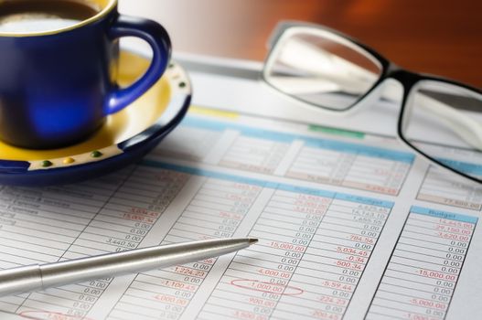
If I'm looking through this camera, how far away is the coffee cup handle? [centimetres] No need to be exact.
approx. 48 cm
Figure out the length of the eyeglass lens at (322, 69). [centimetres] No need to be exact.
approx. 5 cm
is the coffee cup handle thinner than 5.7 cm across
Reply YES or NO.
YES
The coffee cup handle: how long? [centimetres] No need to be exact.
approx. 4 cm
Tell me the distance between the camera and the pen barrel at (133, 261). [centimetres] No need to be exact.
approx. 43 cm
